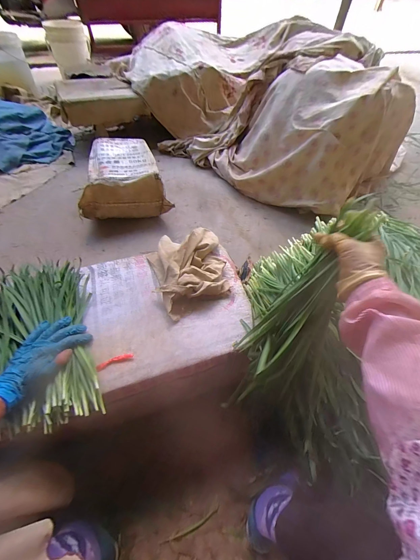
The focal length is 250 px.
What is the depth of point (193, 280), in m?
0.585
